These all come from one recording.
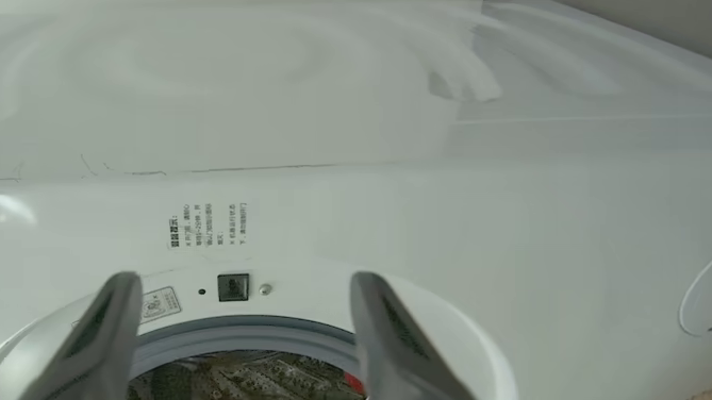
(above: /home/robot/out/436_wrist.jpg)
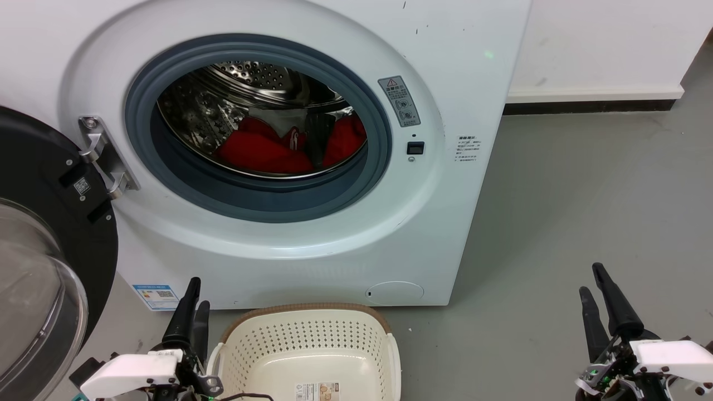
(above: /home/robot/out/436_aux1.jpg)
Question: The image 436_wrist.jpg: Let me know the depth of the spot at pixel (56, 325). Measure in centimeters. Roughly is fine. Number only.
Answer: 33

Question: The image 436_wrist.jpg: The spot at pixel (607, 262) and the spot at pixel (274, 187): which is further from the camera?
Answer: spot at pixel (607, 262)

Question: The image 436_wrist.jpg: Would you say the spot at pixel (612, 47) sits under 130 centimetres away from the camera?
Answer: yep

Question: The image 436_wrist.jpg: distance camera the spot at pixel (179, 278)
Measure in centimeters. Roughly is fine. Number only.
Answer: 34

